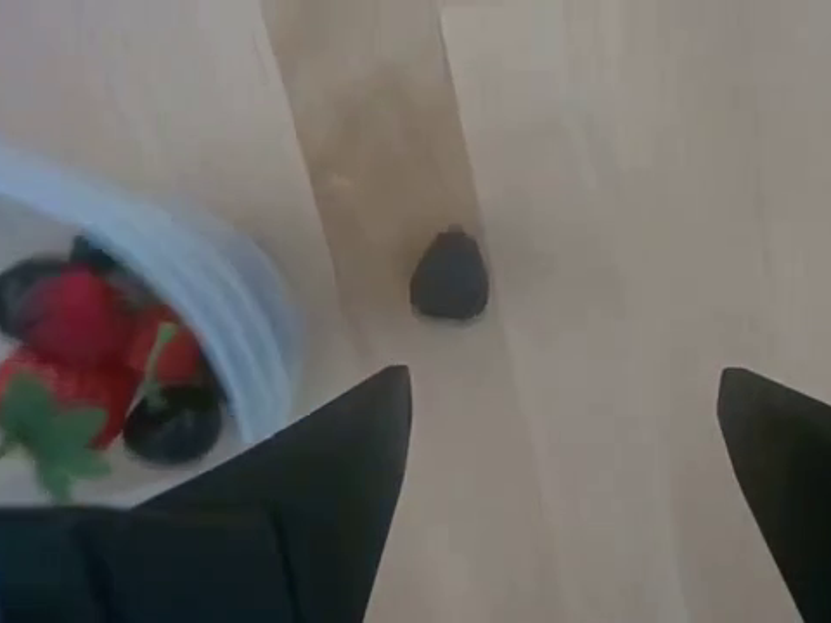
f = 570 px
Which of the dark fruit located at (170, 431) or the bright red fruit located at (78, 331) has the larger y coordinate if y increases upward in the image? -> The bright red fruit
If the photo is trimmed a little at a time from the top, which of the dark fruit located at (170, 431) or the bright red fruit located at (78, 331) gets cut off first? -> The bright red fruit
